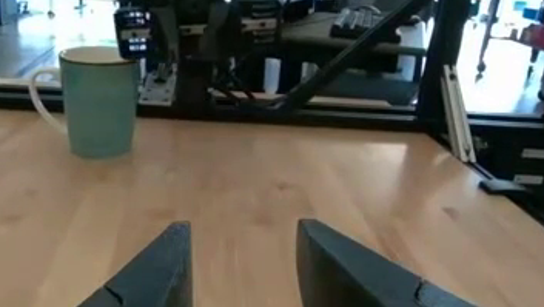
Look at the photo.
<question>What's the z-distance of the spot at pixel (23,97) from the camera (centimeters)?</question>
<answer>Close to 69.9 centimeters.</answer>
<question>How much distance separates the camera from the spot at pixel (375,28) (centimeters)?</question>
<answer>The camera is 75.6 centimeters from the spot at pixel (375,28).</answer>
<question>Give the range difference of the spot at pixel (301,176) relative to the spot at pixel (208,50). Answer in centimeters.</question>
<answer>Roughly 10.1 centimeters farther from the camera.</answer>
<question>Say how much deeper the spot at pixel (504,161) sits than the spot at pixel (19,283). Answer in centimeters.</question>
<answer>Depth difference is 38.0 centimeters.</answer>
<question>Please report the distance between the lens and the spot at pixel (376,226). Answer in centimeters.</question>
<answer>Maybe 50.0 centimeters.</answer>
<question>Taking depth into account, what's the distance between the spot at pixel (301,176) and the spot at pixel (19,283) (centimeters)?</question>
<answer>33.6 centimeters or so.</answer>
